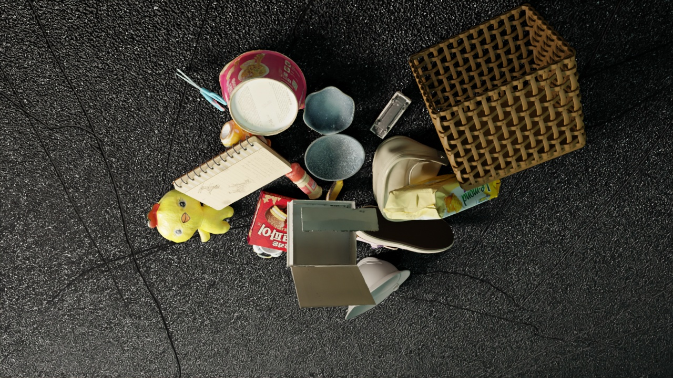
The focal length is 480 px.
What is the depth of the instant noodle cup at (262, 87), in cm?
98.9
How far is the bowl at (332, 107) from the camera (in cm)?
102.7
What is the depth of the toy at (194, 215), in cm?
119.0
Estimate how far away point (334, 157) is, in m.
1.083
